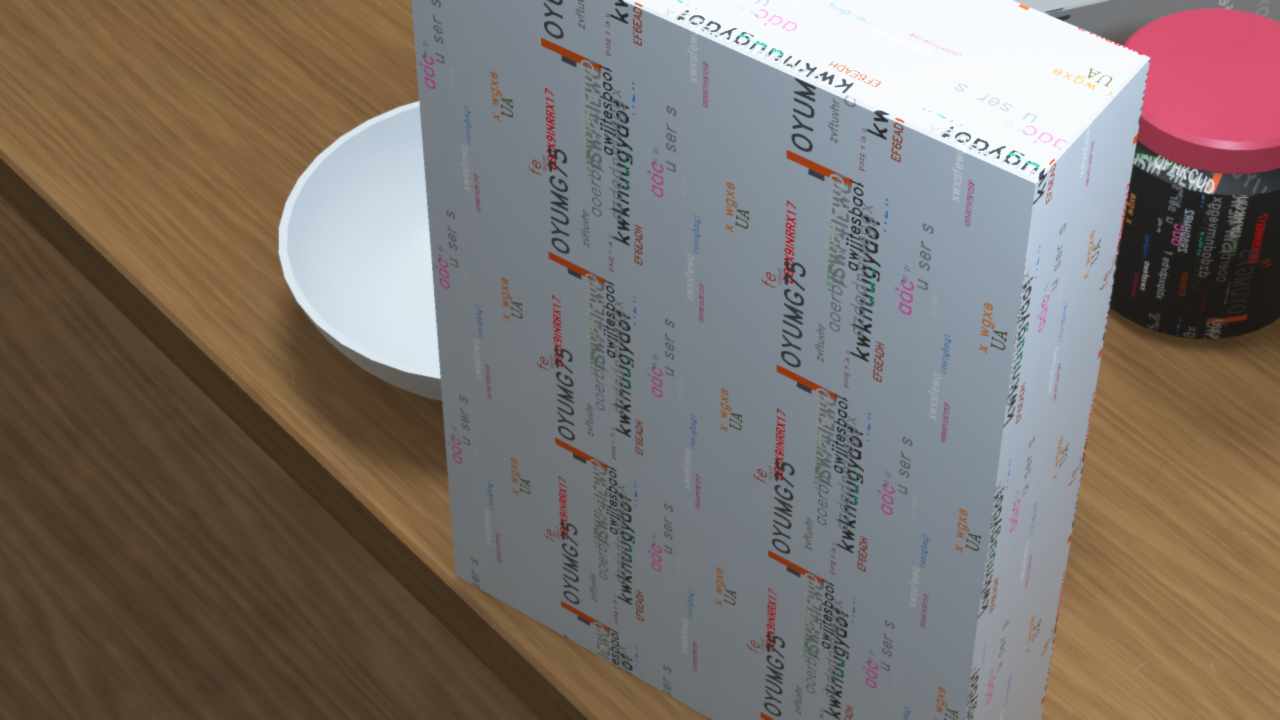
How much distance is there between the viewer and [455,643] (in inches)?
81.88

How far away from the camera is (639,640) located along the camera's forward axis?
90.9 cm

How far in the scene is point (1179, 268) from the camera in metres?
1.005

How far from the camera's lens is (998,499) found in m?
0.760

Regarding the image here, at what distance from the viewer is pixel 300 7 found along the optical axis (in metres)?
1.174

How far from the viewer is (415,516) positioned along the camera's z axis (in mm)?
975

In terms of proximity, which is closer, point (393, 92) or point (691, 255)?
point (691, 255)

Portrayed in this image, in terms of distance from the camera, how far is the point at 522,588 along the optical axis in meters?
0.934

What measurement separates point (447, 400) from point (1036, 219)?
10.38 inches

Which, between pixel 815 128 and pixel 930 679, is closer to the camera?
pixel 815 128

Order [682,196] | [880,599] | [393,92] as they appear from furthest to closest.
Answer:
[393,92]
[880,599]
[682,196]

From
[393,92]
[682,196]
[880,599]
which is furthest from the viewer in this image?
[393,92]

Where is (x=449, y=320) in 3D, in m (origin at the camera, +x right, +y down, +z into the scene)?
(-0.059, -0.012, 0.863)

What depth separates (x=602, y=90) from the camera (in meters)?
0.752

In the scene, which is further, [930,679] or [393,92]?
[393,92]

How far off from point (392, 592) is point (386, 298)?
3.588 ft

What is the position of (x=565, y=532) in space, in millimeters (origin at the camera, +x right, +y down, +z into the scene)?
(-24, 55, 897)

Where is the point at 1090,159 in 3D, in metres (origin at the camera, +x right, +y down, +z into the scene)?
(0.113, -0.050, 0.702)

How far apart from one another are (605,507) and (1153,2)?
38.5cm

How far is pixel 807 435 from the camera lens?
31.07 inches

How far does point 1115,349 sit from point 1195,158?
0.091m

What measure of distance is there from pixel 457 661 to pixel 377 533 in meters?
1.097

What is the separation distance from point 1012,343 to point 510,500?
24.0 cm
